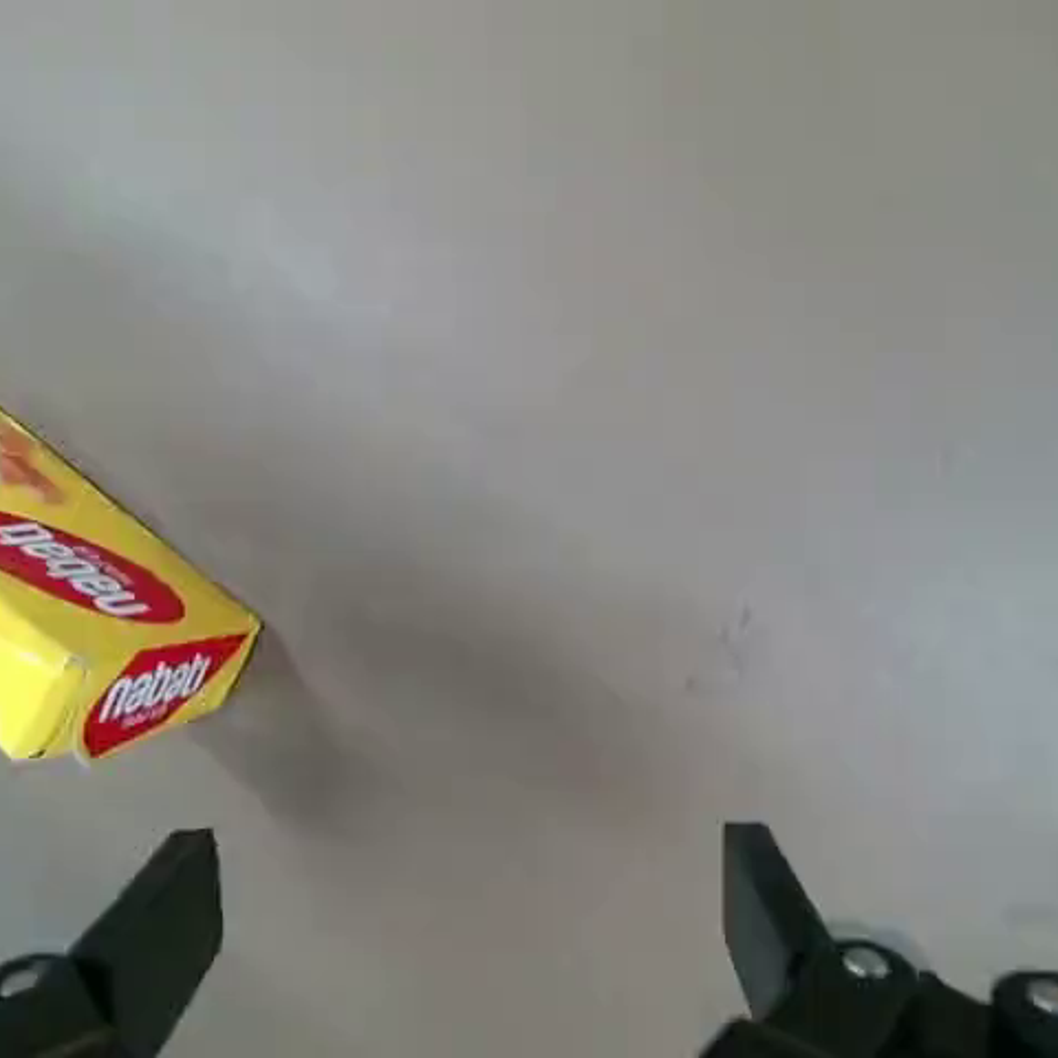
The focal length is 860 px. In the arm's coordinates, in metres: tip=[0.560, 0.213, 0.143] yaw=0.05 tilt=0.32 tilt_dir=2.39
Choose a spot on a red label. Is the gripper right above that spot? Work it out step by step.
Red label: at (27, 543)
Going straight down, the gripper lands at: (596, 738)
Offset right in the picture: about -0.180 m
Offset up in the picture: about 0.066 m
Picture right, in the arm's axes = (cos(yaw), sin(yaw)) = (cos(0.05), sin(0.05)) = (0.999, 0.050)
Picture up, in the arm's axes = (-sin(yaw), cos(yaw)) = (-0.050, 0.999)
Move = offset right * picture right + offset up * picture up = -0.180 * (0.999, 0.050) + 0.066 * (-0.050, 0.999) = (-0.183, 0.057) m
Goal = tip + move = (0.560, 0.213) + (-0.183, 0.057) = (0.377, 0.270) m
Distance to move = sqrt((-0.183)^2 + 0.057^2) = 0.192 m
Lined up (within 0.02 m)? 0.192 >= 0.02, so no
